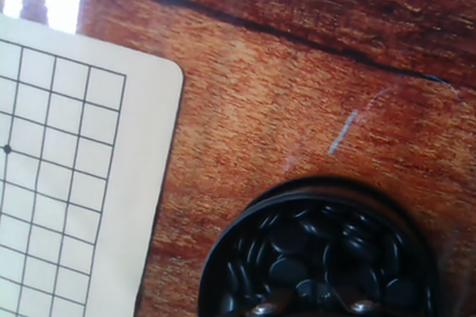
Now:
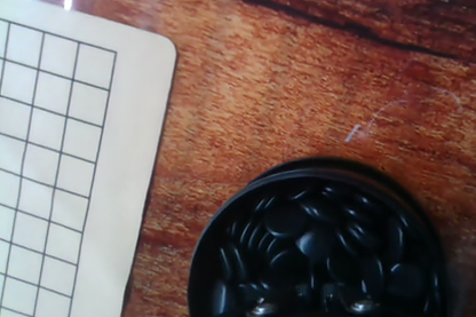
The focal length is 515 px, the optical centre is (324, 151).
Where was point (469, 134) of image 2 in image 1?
[460, 153]
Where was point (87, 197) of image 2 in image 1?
[99, 211]
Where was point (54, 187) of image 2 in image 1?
[67, 202]
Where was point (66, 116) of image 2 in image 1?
[78, 135]
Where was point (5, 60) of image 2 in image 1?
[18, 82]
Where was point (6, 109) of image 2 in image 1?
[20, 128]
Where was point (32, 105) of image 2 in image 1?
[45, 125]
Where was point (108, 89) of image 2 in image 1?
[118, 110]
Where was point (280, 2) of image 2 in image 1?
[282, 29]
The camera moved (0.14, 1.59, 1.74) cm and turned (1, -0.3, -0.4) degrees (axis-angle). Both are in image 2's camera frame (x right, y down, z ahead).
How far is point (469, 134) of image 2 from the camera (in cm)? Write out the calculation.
Match in image 1: (460, 153)
Lens distortion: small
With the camera's turn undone = (460, 153) rotated by (-1, 0.3, 0.4) degrees = (463, 163)
Disparity in y = 163 - 134 = 29 px
Pixels from centre = 163 - 151 = 12 px
Depth = (focal length * move down - pixels from centre * move ahead) / disparity = (515 * 1.59 - 12 * 1.74) / 29 = (818.85 - 20.88) / 29 = 797.97 / 29 = 27.5 cm
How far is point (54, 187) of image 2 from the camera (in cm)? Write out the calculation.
Match in image 1: (67, 202)
Lens distortion: small
With the camera's turn undone = (67, 202) rotated by (-1, 0.3, 0.4) degrees = (70, 209)
Disparity in y = 209 - 187 = 22 px
Pixels from centre = 209 - 151 = 58 px
Depth = (focal length * move down - pixels from centre * move ahead) / disparity = (515 * 1.59 - 58 * 1.74) / 22 = (818.85 - 100.92) / 22 = 717.93 / 22 = 32.6 cm
